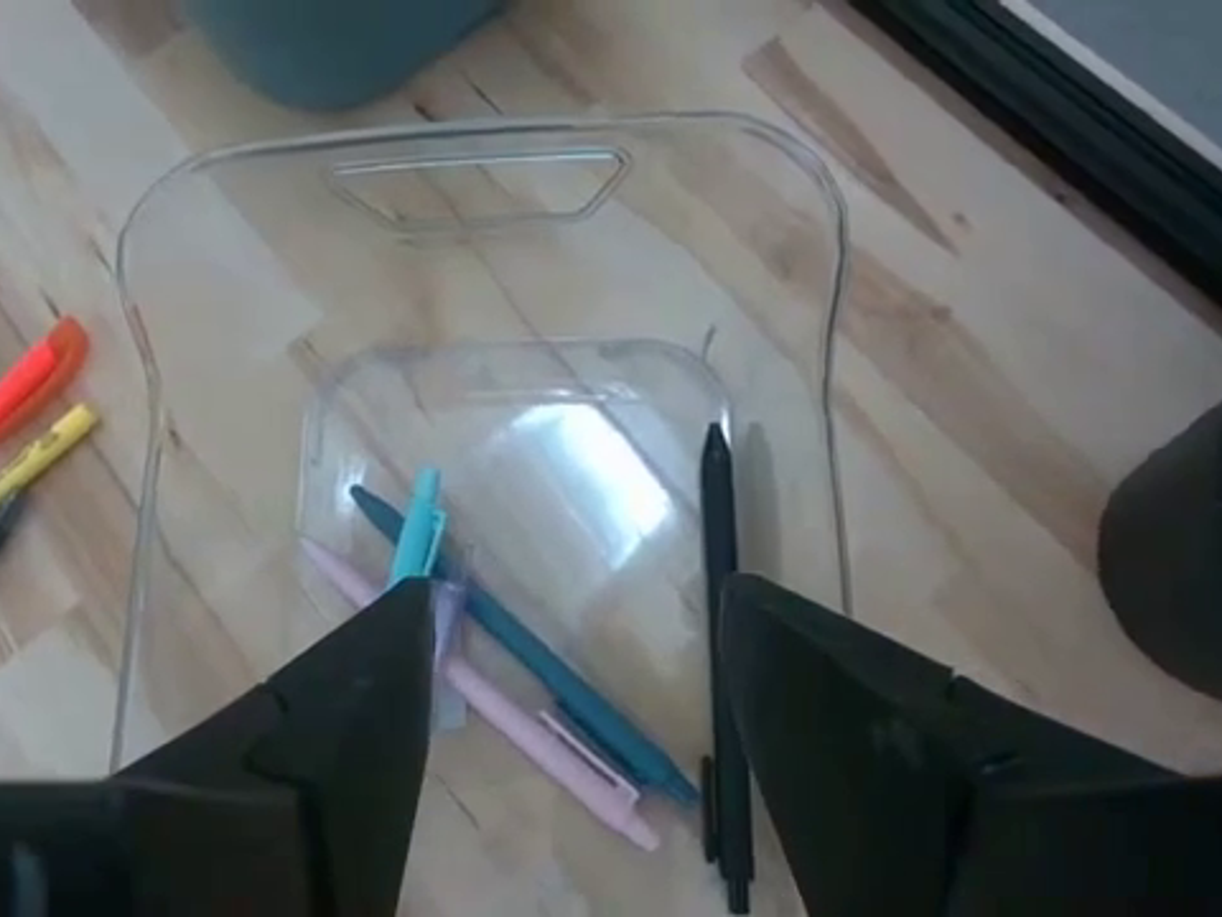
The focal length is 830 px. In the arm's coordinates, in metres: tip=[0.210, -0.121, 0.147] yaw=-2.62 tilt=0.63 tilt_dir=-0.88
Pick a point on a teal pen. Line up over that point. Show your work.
Teal pen: pixel (602, 722)
Where the gripper would land: (593, 652)
Offset right in the picture ≈ 0.002 m
Offset up in the picture ≈ -0.022 m
Picture right, in the arm's axes = (cos(yaw), sin(yaw)) = (cos(-2.62), sin(-2.62)) = (-0.867, -0.498)
Picture up, in the arm's axes = (-sin(yaw), cos(yaw)) = (0.498, -0.867)
Move = offset right × picture right + offset up × picture up = 0.002 × (-0.867, -0.498) + (-0.022) × (0.498, -0.867) = (-0.013, 0.018) m
New position = tip + move = (0.210, -0.121) + (-0.013, 0.018) = (0.197, -0.103) m
Length of the move = √((-0.013)² + 0.018²) = 0.022 m
Lined up already (within 0.02 m)? 0.022 ≥ 0.02, so no
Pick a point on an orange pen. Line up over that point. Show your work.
Orange pen: pixel (42, 373)
Where the gripper would land: (593, 652)
Offset right in the picture ≈ -0.202 m
Offset up in the picture ≈ 0.101 m
Picture right, in the arm's axes = (cos(yaw), sin(yaw)) = (cos(-2.62), sin(-2.62)) = (-0.867, -0.498)
Picture up, in the arm's axes = (-sin(yaw), cos(yaw)) = (0.498, -0.867)
Move = offset right × picture right + offset up × picture up = -0.202 × (-0.867, -0.498) + 0.101 × (0.498, -0.867) = (0.225, 0.013) m
New position = tip + move = (0.210, -0.121) + (0.225, 0.013) = (0.435, -0.108) m
Length of the move = √(0.225² + 0.013²) = 0.225 m
Lined up already (within 0.02 m)? 0.225 ≥ 0.02, so no
